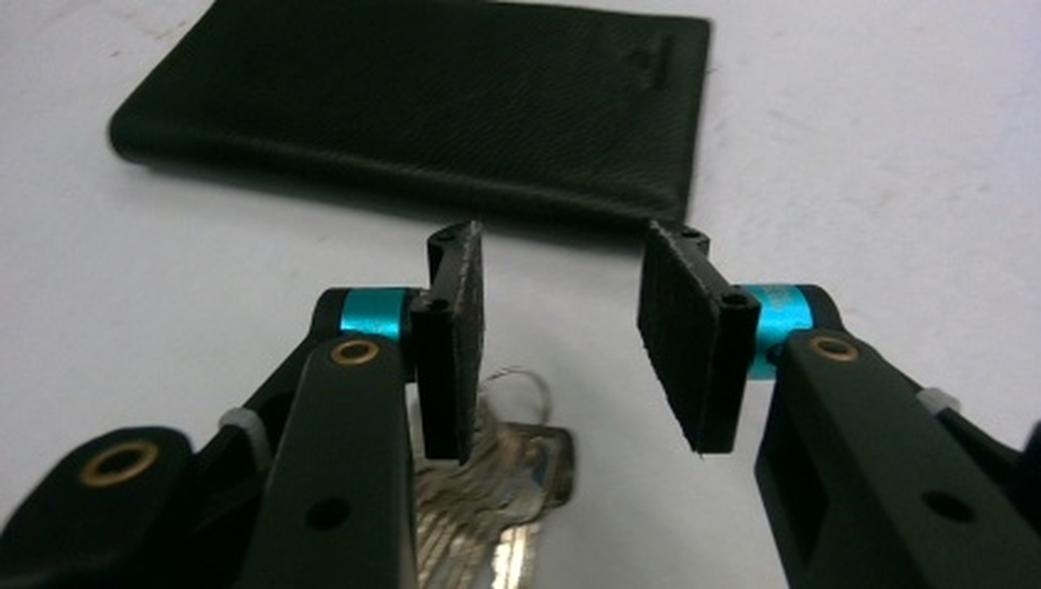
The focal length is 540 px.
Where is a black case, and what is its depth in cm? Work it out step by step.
Position in the image: (489, 106)
Edges: (144, 81), (695, 123)
Size in the image = √((695 - 144)² + (123 - 81)²) = 553 px
Physical size ≈ 18.7 cm
Depth = focal length × physical size / size in the image = 540 × 18.7 / 553 = 18.3 cm
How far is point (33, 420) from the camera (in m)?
0.147
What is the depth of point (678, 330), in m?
0.091
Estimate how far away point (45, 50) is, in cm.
22.8
